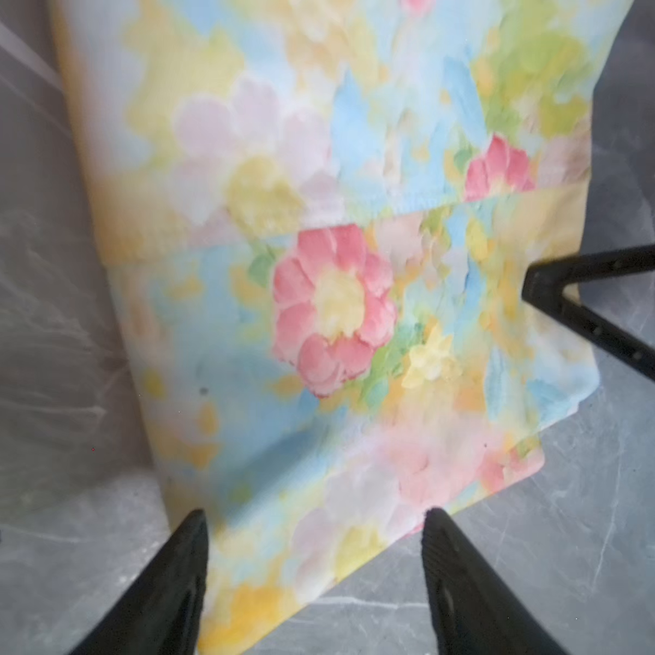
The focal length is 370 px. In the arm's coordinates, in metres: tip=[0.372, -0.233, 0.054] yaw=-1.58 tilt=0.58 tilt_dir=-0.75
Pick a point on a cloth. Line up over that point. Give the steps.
Cloth: at (337, 158)
Going straight down, the gripper lands at: (290, 498)
Gap right in the image ≈ 0.014 m
Gap up in the image ≈ 0.095 m
Image right, in the arm's axes = (cos(yaw), sin(yaw)) = (cos(-1.58), sin(-1.58)) = (-0.009, -1.000)
Image up, in the arm's axes = (-sin(yaw), cos(yaw)) = (1.000, -0.009)
Move = gap right * image right + gap up * image up = 0.014 * (-0.009, -1.000) + 0.095 * (1.000, -0.009) = (0.095, -0.015) m
Goal = tip + move = (0.372, -0.233) + (0.095, -0.015) = (0.467, -0.248) m
Length of the move = sqrt(0.095^2 + (-0.015)^2) = 0.096 m
Lined up before moving (within 0.02 m)? 0.096 >= 0.02, so no
